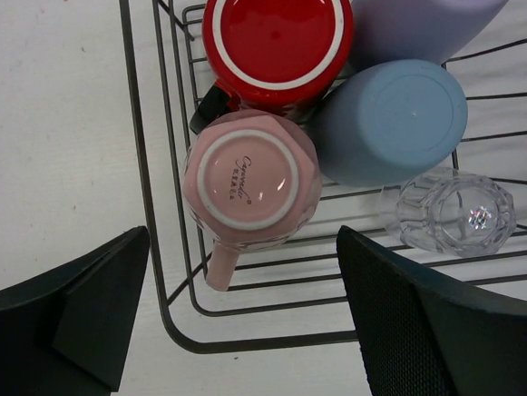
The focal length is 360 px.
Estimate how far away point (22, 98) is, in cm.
31.1
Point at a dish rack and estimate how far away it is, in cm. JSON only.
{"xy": [284, 301], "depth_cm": 30.7}
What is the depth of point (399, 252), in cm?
29.9
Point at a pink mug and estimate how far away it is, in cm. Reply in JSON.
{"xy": [251, 183], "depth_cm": 16.7}
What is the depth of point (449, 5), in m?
0.17
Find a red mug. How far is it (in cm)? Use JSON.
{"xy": [278, 24], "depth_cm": 18.9}
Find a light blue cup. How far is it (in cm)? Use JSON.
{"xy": [395, 120], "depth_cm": 16.8}
